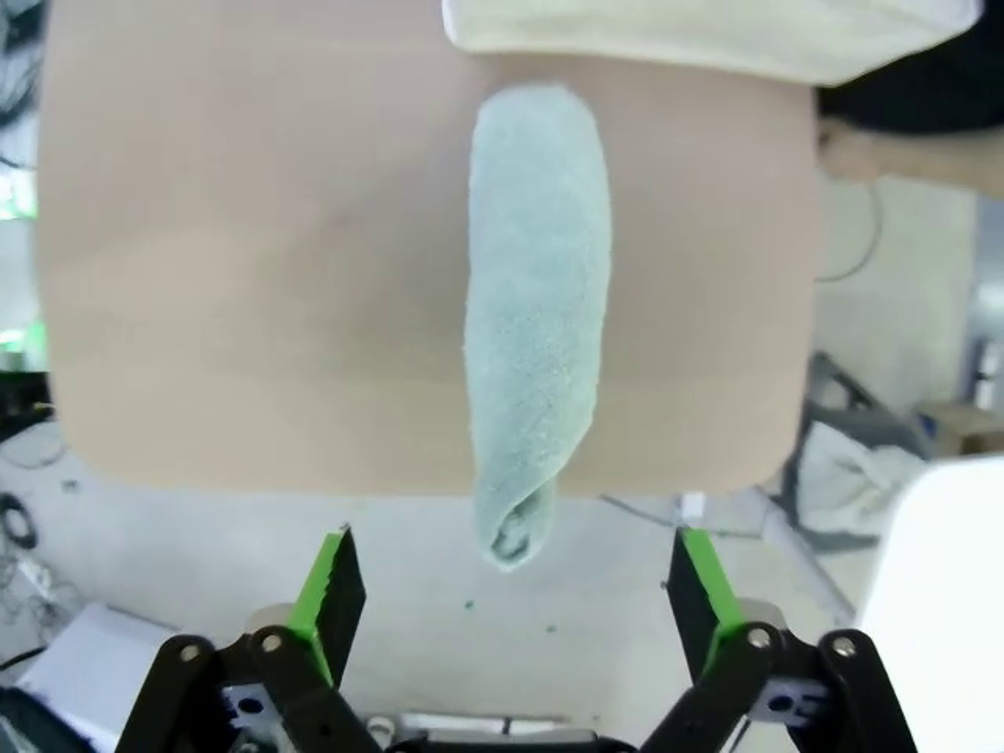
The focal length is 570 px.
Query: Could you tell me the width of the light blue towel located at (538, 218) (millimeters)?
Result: 55 mm
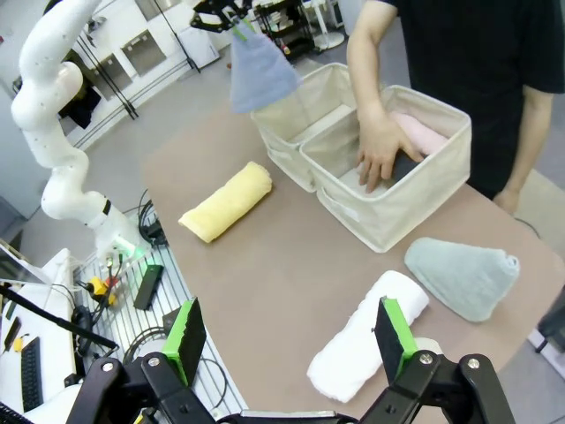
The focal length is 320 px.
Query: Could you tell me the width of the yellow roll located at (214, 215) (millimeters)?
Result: 79 mm
